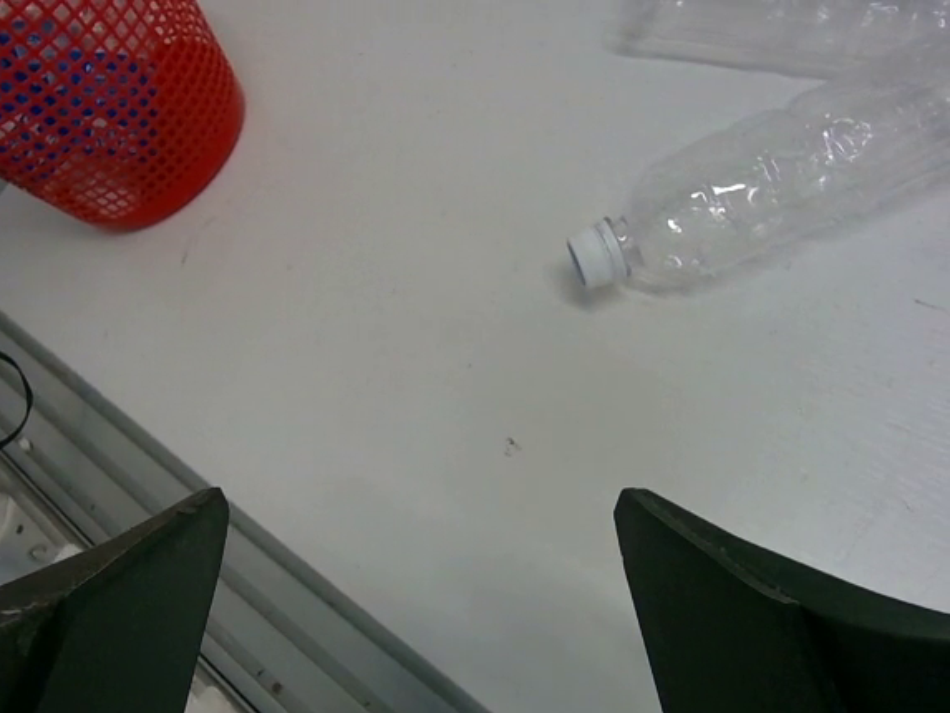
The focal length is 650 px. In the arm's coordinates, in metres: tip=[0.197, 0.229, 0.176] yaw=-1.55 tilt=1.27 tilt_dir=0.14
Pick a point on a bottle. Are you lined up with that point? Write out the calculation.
Bottle: at (862, 140)
Going straight down, the gripper lands at: (561, 598)
Error right in the picture ≈ 0.179 m
Error up in the picture ≈ 0.219 m
Picture right, in the arm's axes = (cos(yaw), sin(yaw)) = (cos(-1.55), sin(-1.55)) = (0.021, -1.000)
Picture up, in the arm's axes = (-sin(yaw), cos(yaw)) = (1.000, 0.021)
Move = error right · picture right + error up · picture up = 0.179 · (0.021, -1.000) + 0.219 · (1.000, 0.021) = (0.223, -0.174) m
New position = tip + move = (0.197, 0.229) + (0.223, -0.174) = (0.420, 0.055) m
Distance to move = √(0.223² + (-0.174)²) = 0.283 m
Lined up (within 0.02 m)? 0.283 ≥ 0.02, so no
